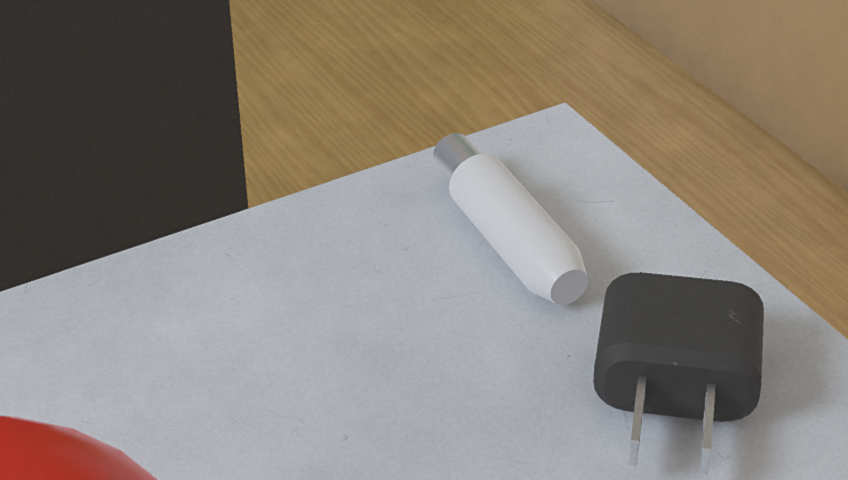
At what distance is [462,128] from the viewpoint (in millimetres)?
1685

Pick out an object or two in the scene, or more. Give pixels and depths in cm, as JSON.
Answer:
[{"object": "plug", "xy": [680, 351], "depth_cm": 31.9}]

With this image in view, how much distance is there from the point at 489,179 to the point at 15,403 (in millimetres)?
109

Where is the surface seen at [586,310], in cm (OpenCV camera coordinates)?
(3.3, 1.4, 35.5)

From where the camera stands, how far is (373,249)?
1.222 ft

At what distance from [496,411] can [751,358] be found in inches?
1.94

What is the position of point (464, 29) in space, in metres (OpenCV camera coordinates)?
(0.043, -0.223, 1.835)

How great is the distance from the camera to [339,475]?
31.8 centimetres

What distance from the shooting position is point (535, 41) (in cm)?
181.4

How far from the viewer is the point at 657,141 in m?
1.662

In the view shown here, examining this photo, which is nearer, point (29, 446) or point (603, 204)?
point (29, 446)

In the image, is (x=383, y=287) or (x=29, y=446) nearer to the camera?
(x=29, y=446)

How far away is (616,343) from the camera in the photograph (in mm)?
321

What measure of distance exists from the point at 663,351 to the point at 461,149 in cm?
8.3

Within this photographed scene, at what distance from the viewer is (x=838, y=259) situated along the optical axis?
1513 millimetres

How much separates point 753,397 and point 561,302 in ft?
0.158

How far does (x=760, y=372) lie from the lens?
0.320 metres

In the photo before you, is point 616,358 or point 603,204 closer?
point 616,358
